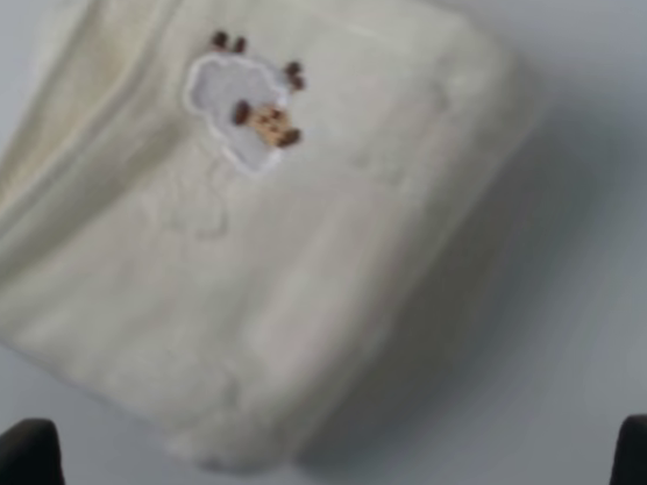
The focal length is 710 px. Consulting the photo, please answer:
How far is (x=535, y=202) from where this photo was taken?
0.21 metres

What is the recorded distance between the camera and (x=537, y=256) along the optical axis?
0.21m

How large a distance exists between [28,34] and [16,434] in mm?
185

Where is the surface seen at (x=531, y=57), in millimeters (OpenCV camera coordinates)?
(61, -55, 213)

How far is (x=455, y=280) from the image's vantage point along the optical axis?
0.22 meters

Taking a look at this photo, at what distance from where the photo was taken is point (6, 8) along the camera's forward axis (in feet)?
0.83

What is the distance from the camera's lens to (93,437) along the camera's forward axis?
0.24 m

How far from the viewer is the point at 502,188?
0.21 meters

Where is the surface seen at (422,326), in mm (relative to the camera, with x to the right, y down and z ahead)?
(31, 26, 219)

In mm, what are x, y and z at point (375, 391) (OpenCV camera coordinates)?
(16, 47, 222)

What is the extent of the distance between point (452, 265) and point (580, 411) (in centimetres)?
5.6

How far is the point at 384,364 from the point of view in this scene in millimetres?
221

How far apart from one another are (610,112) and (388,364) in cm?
9.8

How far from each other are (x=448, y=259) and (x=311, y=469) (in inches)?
3.14

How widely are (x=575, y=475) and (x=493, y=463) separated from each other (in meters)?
0.02

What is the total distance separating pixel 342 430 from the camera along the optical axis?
223 mm

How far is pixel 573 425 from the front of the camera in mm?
211

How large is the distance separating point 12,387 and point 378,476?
129 mm
